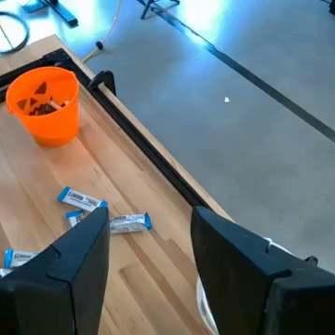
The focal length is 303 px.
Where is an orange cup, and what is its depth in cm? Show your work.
Location: (44, 102)
Edges: (42, 67), (42, 145)
Size in pixels = 145 - 67 = 78 px
Actual size ≈ 16.9 cm
Depth = focal length · actual size / size in pixels = 303 · 16.9 / 78 = 65.6 cm
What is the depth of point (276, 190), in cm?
156.0
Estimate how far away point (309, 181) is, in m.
1.582
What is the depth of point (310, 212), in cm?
148.3
